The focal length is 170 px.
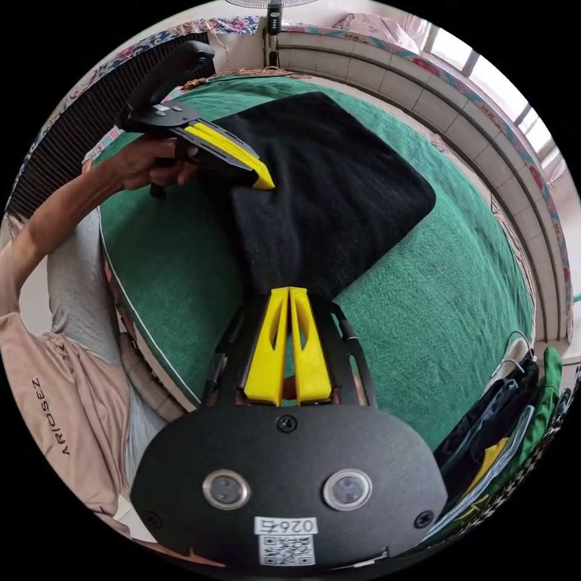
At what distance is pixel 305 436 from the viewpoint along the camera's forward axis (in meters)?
0.043

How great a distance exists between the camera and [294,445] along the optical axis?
1.63 inches

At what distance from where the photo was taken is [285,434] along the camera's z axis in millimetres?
44
